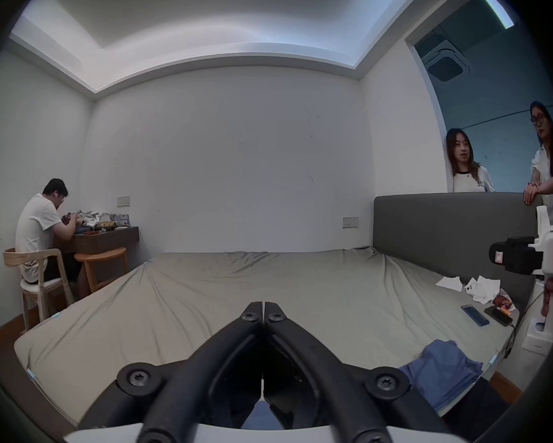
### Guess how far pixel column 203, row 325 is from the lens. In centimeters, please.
52.5 centimeters

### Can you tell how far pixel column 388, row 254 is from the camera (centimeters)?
136.1 centimeters

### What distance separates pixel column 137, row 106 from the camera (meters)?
1.258 meters

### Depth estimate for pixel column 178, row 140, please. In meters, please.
1.365 meters

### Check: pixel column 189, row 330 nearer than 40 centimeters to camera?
nope

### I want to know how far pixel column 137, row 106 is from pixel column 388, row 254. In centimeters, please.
280.6 centimeters

